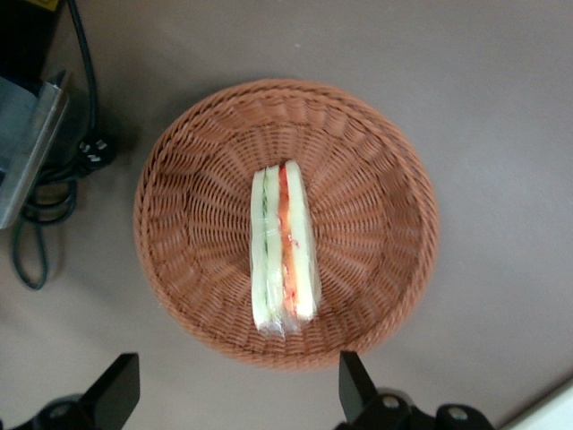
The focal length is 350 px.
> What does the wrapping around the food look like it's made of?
It looks like clear plastic film.
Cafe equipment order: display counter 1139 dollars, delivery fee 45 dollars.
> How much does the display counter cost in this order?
1139 dollars
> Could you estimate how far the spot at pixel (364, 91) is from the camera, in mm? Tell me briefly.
The depth is 336 mm.
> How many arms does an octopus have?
An octopus has eight arms.
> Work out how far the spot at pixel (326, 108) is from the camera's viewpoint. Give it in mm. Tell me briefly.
Estimated at 308 mm.
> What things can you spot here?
I can see a woven basket, a wrapped sandwich, a black cable, part of a metallic object and two black gripper fingers.
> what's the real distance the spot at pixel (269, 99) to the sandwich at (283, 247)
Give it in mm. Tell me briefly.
It comes to 132 mm.
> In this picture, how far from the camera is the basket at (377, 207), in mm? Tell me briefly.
Looks like 355 mm.
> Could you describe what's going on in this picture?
A round, woven brown basket sits on a plain greyish surface with a wrapped sandwich lying inside it. Two black gripper fingers reach in from the bottom edge. On the left there is a coiled black cable beside a metallic-looking object.
